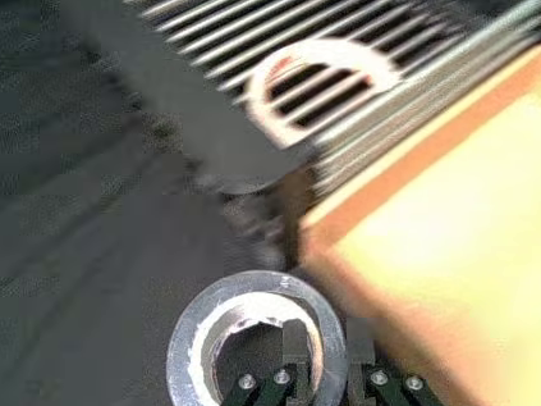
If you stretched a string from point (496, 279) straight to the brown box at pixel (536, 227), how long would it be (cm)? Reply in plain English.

Estimated: 4.2 cm.

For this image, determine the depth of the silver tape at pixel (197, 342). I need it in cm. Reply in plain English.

Close to 18.1 cm.

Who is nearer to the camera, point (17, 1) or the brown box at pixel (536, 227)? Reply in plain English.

Closer: the brown box at pixel (536, 227)

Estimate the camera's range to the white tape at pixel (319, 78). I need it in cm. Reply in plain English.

Approximately 32.5 cm.

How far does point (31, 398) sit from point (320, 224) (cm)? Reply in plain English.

15.3 cm or so.

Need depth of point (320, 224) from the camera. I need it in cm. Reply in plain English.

Roughly 24.0 cm from the viewpoint.

